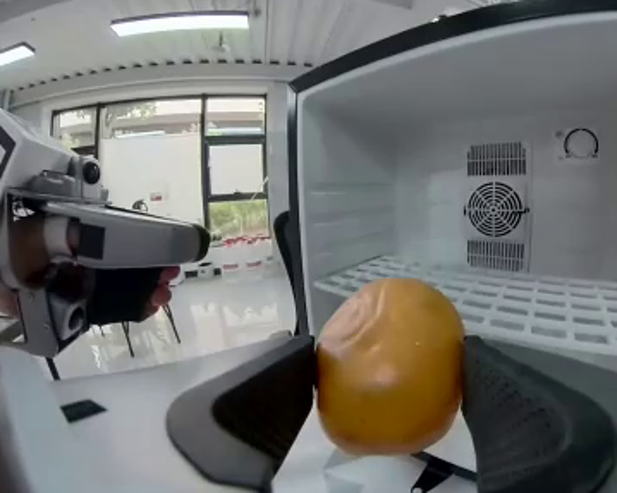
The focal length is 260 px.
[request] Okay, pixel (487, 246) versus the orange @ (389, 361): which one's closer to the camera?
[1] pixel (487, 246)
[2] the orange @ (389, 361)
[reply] [2]
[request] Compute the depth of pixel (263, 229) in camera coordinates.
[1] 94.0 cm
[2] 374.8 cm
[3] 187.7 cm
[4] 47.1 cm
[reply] [2]
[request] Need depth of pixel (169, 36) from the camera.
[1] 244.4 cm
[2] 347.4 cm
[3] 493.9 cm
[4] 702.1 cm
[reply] [1]
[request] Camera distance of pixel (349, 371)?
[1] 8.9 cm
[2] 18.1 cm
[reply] [1]
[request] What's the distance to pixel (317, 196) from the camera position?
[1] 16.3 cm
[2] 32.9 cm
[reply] [2]
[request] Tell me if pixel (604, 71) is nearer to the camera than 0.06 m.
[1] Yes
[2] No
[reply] [2]
